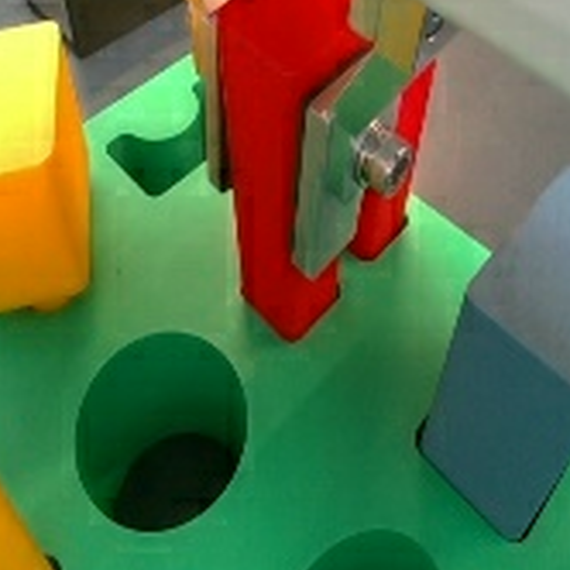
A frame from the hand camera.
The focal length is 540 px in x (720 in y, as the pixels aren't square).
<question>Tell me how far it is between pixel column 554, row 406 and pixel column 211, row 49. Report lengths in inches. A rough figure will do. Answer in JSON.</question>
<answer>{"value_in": 4}</answer>
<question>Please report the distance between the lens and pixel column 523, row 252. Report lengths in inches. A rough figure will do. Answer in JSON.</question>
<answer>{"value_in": 5}</answer>
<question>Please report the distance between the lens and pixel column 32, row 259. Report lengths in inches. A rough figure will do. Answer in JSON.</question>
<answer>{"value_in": 6}</answer>
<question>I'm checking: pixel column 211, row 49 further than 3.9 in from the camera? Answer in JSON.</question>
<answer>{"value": true}</answer>
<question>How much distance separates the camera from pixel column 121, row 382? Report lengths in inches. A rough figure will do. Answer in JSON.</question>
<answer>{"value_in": 7}</answer>
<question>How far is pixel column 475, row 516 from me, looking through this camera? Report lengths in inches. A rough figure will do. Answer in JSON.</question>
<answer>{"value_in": 6}</answer>
